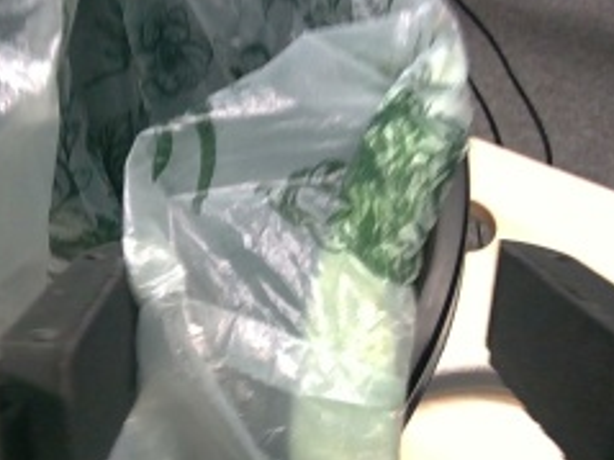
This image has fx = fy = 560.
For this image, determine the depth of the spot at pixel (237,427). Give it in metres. 0.09 metres.
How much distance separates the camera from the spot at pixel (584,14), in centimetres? 149 centimetres.
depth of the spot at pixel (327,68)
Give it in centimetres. 13 centimetres.
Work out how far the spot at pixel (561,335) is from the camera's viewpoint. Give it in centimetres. 8 centimetres.
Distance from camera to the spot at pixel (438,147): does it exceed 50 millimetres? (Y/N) Y.
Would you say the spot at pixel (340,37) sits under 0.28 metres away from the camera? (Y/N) Y.
